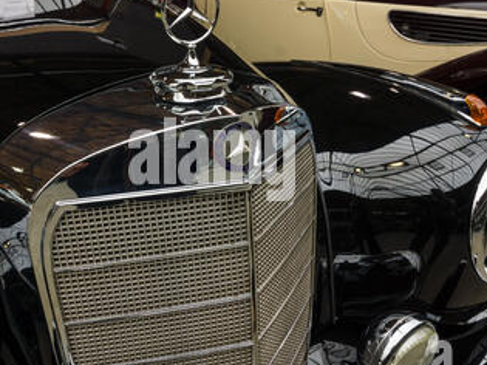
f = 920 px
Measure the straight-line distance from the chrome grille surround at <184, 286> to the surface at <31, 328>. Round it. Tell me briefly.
approx 19cm

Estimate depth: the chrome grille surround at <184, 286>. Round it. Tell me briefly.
114cm.

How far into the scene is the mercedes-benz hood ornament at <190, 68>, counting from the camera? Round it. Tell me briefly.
I'd say 119cm.

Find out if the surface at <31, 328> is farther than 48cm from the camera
Yes.

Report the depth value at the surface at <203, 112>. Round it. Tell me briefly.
It's 113cm away.

